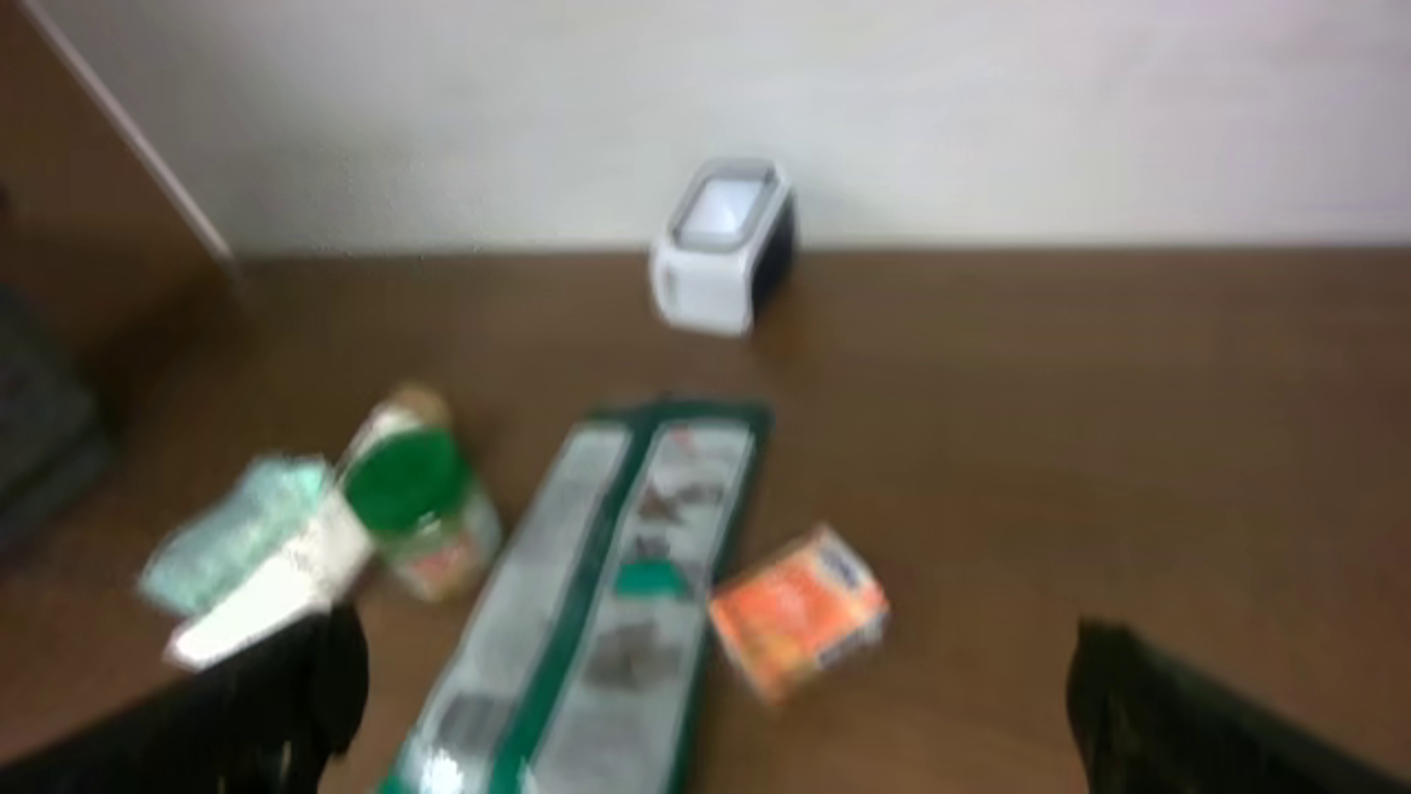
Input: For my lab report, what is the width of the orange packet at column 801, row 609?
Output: About 55 mm.
